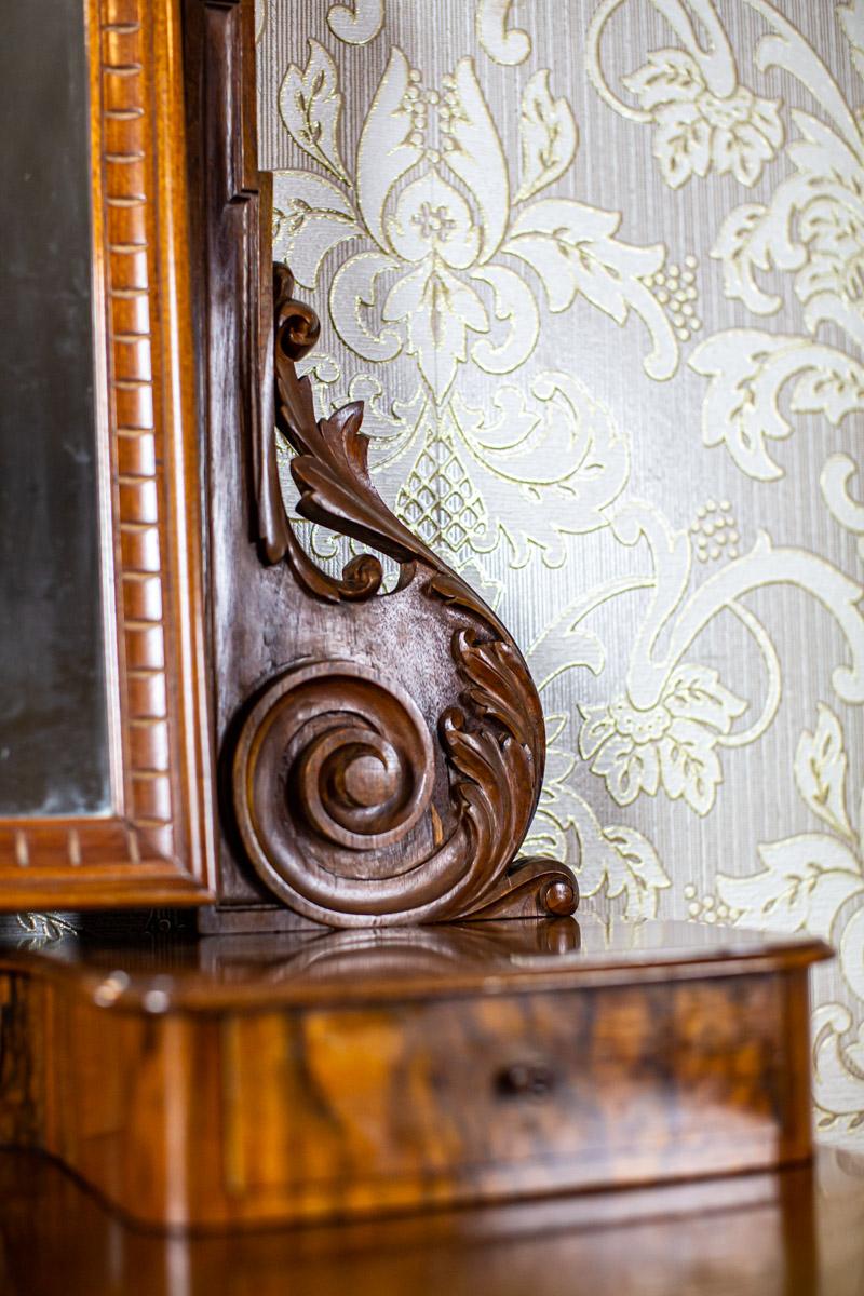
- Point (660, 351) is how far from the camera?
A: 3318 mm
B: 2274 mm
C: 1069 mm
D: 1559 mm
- C
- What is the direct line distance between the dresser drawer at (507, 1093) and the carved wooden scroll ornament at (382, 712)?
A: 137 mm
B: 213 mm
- B
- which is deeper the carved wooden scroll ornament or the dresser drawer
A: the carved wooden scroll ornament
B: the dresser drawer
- A
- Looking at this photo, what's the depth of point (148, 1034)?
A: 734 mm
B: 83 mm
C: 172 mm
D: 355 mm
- A
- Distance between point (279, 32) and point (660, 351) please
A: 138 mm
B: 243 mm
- B
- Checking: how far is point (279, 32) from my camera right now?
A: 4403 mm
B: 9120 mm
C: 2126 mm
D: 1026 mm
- D
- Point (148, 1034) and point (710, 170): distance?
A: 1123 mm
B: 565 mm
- B
